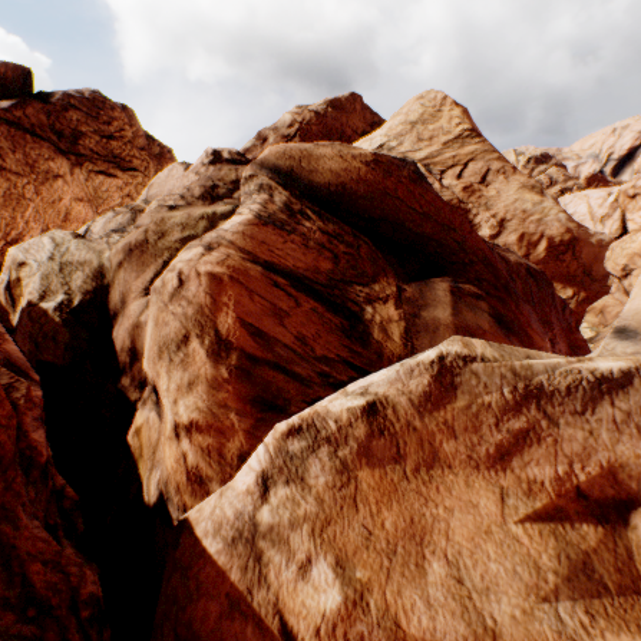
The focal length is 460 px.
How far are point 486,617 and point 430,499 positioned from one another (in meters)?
1.01

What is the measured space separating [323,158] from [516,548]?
376 inches

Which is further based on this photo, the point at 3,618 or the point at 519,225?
the point at 519,225

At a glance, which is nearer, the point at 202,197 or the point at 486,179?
the point at 202,197

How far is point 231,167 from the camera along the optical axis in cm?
1468

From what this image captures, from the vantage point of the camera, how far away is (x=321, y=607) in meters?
3.75

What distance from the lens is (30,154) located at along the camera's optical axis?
2864 centimetres

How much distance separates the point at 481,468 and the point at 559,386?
3.46 feet

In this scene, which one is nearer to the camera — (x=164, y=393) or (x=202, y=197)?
(x=164, y=393)

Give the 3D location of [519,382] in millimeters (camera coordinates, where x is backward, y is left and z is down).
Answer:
(-4327, -1908, 590)

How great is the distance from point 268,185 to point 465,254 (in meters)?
4.92

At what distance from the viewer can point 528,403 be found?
4215 millimetres

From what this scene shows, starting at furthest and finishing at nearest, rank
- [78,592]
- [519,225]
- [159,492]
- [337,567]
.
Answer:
[519,225], [159,492], [78,592], [337,567]

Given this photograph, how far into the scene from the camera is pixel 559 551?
3861mm

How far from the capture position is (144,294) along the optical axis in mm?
10420

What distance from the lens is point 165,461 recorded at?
7024 mm

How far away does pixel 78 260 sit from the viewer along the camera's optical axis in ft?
39.1

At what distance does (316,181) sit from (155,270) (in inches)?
167

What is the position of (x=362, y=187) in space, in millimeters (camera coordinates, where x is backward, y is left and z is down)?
(-10812, -987, -3107)

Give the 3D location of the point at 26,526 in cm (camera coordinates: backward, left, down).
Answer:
(-499, 320, 225)

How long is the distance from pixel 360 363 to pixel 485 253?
5.05m

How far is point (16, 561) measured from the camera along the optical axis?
452 centimetres

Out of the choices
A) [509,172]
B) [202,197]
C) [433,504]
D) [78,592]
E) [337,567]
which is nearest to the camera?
[337,567]
